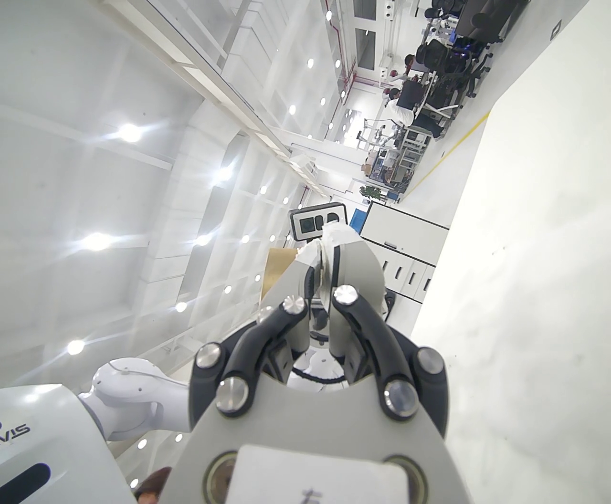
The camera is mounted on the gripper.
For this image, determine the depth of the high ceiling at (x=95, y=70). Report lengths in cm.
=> 202.2 cm
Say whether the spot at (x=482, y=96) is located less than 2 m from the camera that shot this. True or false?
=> false
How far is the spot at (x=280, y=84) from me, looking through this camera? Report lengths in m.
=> 4.418 m
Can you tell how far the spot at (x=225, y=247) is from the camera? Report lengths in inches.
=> 190.4 in
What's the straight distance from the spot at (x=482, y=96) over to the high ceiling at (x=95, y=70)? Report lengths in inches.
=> 185.3 in
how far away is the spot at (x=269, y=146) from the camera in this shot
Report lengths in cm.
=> 470.7 cm
